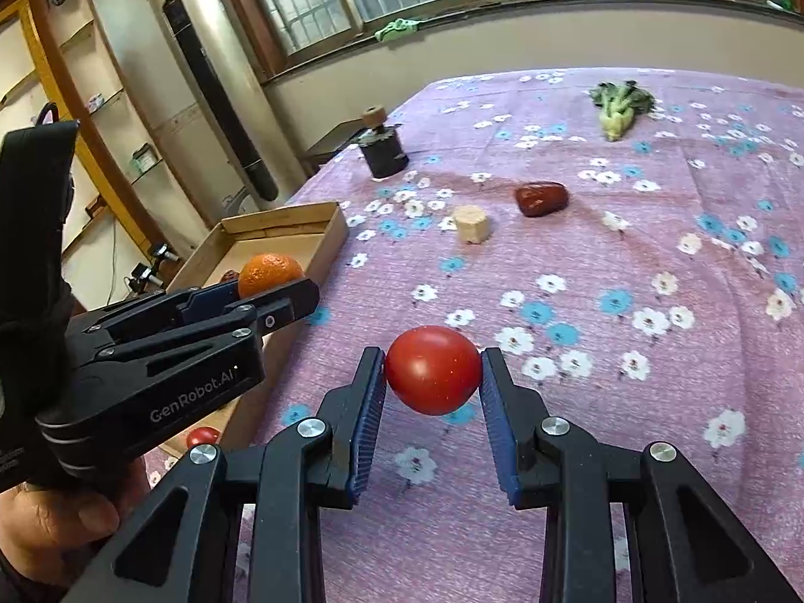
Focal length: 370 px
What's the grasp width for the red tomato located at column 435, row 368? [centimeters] about 3.0 centimeters
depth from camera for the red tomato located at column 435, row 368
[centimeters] about 10.6 centimeters
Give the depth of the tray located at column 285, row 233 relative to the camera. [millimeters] about 442 millimeters
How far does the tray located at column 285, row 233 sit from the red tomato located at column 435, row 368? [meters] about 0.389 meters
